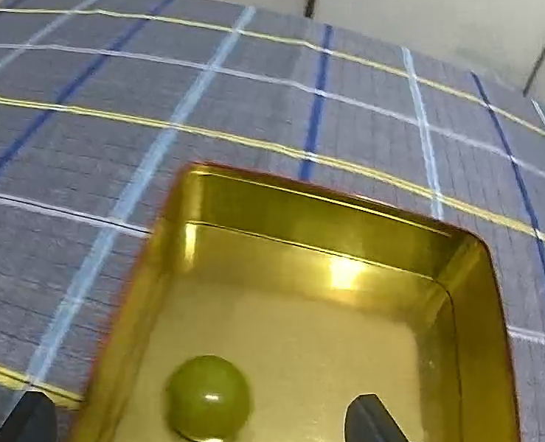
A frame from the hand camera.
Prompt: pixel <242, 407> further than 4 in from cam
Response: Yes.

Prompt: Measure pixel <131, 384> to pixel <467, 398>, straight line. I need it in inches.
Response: Around 6.8 in.

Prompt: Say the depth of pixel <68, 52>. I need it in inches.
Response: Around 15.7 in.

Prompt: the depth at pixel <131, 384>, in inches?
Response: Around 7.4 in.

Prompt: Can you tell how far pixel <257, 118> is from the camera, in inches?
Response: Around 14.2 in.

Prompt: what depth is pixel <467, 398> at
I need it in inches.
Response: Around 8.4 in.

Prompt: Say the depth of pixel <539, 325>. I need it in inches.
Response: Around 10.7 in.

